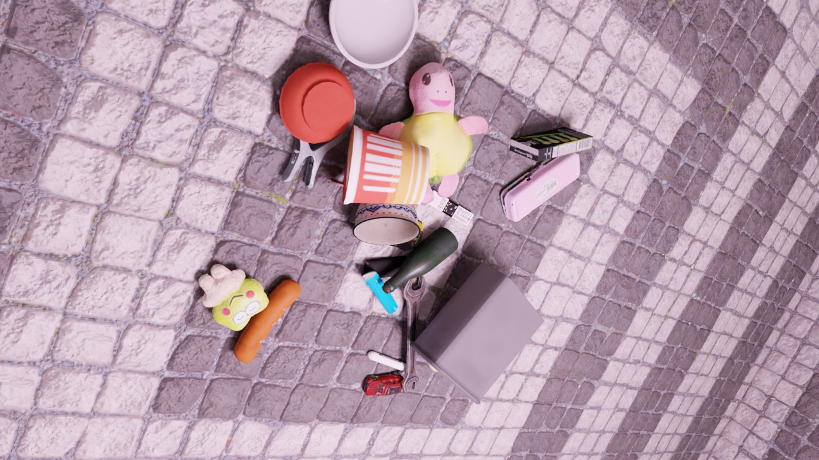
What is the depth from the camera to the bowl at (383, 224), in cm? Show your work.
Opposite edges: (354, 220), (423, 229)
Actual size across the view ≈ 12.0 cm
Size in the image = sqrt((423 - 354)^2 + (229 - 220)^2) = 70 px
Focal length ≈ 590 px
Distance = focal length * actual size / size in the image = 590 * 12.0 / 70 = 101.1 cm
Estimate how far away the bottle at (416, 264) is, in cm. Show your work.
Opposite edges: (383, 290), (453, 234)
Actual size across the view ≈ 16.8 cm
Size in the image = sqrt((453 - 383)^2 + (290 - 234)^2) = 90 px
Distance = focal length * actual size / size in the image = 590 * 16.8 / 90 = 110.1 cm
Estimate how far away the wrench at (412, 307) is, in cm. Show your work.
Opposite edges: (414, 278), (412, 390)
Actual size across the view ≈ 22.7 cm
Size in the image = sqrt((414 - 412)^2 + (390 - 278)^2) = 112 px
Distance = focal length * actual size / size in the image = 590 * 22.7 / 112 = 119.6 cm
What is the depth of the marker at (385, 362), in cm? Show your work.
Opposite edges: (366, 353), (405, 367)
Actual size across the view ≈ 8.5 cm
Size in the image = sqrt((405 - 366)^2 + (367 - 353)^2) = 41 px
Distance = focal length * actual size / size in the image = 590 * 8.5 / 41 = 122.3 cm
